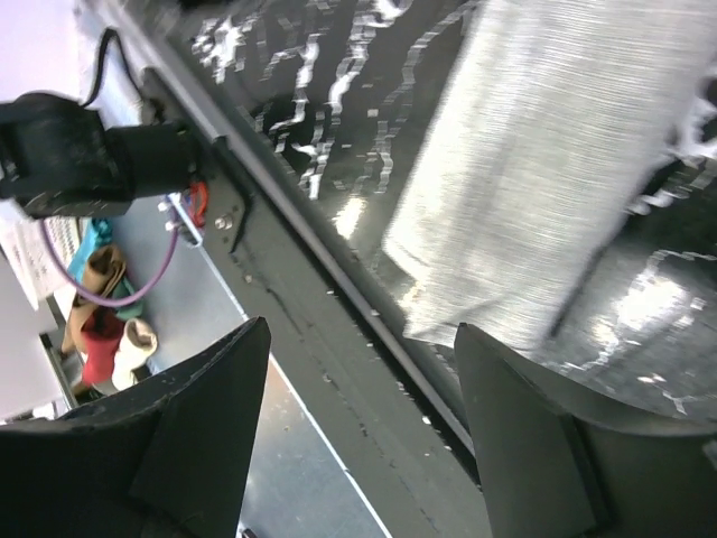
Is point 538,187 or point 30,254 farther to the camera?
point 30,254

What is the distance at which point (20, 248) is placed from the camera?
0.883 metres

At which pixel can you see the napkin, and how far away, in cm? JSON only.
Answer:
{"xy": [549, 146], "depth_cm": 15.7}

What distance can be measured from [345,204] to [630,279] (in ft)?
0.561

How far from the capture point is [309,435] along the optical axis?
40.0 cm

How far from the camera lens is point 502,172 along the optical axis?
0.550ft

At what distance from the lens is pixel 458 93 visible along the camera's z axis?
19.7 cm

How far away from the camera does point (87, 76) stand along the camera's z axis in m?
0.574

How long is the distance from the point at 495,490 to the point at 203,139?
0.375 meters

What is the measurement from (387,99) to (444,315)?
5.07 inches

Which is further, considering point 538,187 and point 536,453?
point 538,187

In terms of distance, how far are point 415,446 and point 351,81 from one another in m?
0.241

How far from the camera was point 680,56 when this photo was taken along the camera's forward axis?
0.418 feet

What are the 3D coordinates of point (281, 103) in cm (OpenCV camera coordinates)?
(-5.7, -12.0, 30.8)

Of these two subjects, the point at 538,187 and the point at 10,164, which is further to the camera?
the point at 10,164

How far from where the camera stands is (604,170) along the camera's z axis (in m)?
0.150

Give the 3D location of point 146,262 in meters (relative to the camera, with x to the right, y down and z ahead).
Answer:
(-0.296, -0.015, 0.595)

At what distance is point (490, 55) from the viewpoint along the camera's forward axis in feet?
0.574
